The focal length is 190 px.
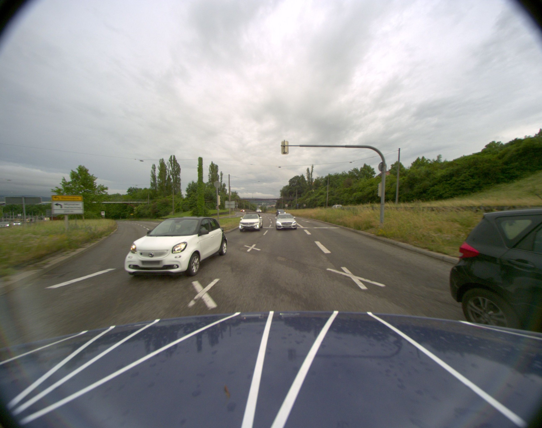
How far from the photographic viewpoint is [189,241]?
4.95 meters

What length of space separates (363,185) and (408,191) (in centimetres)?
1936

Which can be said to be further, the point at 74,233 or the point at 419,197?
the point at 419,197

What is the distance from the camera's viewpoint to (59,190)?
33.1 m

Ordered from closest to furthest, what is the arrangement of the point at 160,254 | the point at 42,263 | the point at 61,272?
the point at 160,254, the point at 61,272, the point at 42,263

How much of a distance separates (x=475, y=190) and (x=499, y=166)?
11.8ft

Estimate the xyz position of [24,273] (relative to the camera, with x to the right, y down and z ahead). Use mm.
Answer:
(-6964, 1615, 5360)

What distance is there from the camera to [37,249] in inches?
238

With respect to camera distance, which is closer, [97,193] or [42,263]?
[42,263]

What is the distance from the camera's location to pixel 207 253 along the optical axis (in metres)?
5.80

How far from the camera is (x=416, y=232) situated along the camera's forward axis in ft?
30.8

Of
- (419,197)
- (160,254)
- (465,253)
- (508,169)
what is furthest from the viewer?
(419,197)

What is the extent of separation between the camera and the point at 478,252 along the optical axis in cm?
252

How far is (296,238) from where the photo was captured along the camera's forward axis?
1236cm

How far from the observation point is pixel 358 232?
13.2 meters

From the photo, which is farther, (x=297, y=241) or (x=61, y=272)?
(x=297, y=241)

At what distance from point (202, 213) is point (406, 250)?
33261 mm

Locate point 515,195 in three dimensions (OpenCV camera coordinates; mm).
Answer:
(24890, -2096, 19467)

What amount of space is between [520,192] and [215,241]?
30.9 meters

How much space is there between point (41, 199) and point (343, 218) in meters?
27.4

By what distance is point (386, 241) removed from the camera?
9499 millimetres

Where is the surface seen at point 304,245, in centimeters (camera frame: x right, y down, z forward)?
(171, 154, 990)

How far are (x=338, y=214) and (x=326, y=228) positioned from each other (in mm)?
4418
